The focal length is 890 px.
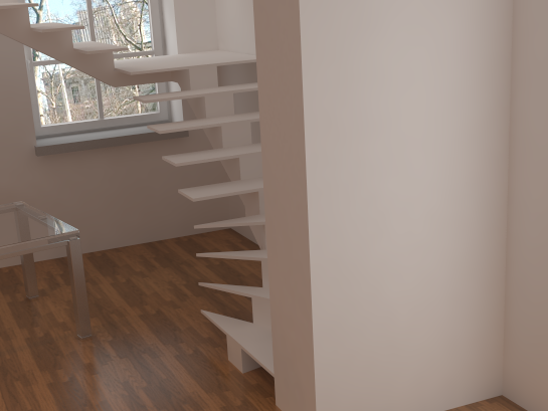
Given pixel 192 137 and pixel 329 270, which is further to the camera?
pixel 192 137

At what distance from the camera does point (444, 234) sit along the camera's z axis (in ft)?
14.6

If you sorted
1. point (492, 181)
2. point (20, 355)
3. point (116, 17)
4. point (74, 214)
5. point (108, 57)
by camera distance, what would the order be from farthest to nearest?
point (116, 17) > point (74, 214) > point (108, 57) > point (20, 355) > point (492, 181)

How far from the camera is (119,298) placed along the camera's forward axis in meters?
6.61

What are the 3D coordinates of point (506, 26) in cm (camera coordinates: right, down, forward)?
(110, -85, 433)

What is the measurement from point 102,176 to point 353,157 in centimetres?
403

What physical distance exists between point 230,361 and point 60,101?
16.5 feet

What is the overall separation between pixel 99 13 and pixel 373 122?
6.06 metres

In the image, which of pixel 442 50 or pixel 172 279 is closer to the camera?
pixel 442 50

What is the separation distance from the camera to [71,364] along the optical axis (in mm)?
5492

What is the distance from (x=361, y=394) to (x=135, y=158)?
3.99 meters

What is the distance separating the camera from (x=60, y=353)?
223 inches

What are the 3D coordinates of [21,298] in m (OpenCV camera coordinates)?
(-1.93, 0.71, 6.72)

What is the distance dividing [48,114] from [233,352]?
5.04m

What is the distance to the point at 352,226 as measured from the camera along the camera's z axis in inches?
166

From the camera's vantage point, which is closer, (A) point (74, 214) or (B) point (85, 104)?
(A) point (74, 214)

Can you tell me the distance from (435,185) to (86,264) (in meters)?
3.95

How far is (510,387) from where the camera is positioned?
4.76m

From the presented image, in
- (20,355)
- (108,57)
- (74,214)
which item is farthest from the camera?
(74,214)

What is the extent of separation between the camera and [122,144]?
25.1 ft

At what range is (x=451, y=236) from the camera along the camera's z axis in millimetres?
4466

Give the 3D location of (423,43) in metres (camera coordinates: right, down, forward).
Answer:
(0.68, -0.74, 4.16)

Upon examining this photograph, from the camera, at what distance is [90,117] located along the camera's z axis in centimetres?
969
